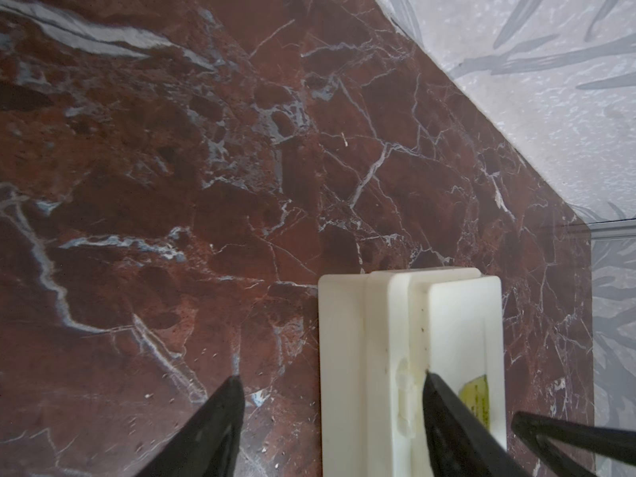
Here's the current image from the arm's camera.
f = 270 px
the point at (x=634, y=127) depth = 37.9 cm
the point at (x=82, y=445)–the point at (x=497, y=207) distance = 46.8 cm
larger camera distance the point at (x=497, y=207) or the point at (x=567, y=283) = The point at (x=567, y=283)
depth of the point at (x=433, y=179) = 30.4 cm
